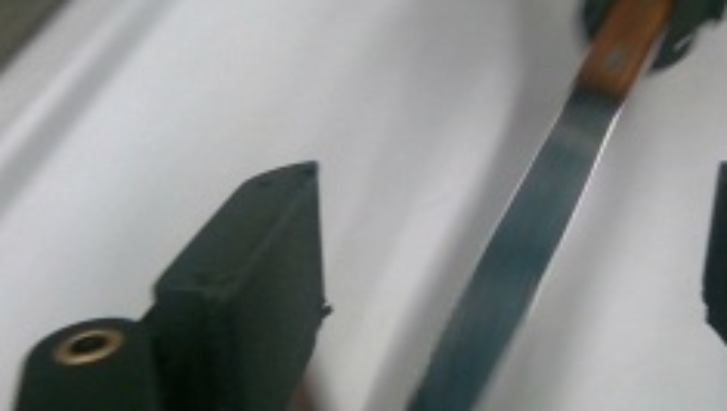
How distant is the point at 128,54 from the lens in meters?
0.217

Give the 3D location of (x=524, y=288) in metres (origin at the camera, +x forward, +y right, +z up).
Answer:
(0.150, 0.037, -0.019)

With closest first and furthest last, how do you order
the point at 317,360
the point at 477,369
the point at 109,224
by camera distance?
the point at 477,369
the point at 317,360
the point at 109,224

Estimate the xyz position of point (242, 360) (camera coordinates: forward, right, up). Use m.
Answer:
(0.074, -0.012, -0.016)

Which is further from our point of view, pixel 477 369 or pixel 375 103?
pixel 375 103

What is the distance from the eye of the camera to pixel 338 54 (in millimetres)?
217

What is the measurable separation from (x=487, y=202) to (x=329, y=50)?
0.074 meters

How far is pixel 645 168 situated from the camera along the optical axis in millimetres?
191

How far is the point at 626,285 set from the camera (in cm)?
17.1

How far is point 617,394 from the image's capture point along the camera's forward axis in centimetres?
15.7

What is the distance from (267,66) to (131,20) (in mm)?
49

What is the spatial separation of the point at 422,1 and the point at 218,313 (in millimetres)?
183

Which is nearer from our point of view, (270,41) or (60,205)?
(60,205)

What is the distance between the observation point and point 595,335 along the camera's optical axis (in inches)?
6.49

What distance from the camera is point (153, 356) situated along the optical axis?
2.76 inches

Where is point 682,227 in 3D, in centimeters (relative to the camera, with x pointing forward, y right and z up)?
(18.0, 9.0, -0.6)

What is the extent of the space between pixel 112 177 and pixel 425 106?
9.0 cm

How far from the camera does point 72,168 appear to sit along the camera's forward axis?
0.637ft

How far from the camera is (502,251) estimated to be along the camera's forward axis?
6.20 inches

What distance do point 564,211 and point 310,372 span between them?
7.1 cm

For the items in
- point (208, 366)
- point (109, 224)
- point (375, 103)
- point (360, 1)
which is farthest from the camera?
point (360, 1)

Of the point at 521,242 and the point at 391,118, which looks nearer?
the point at 521,242
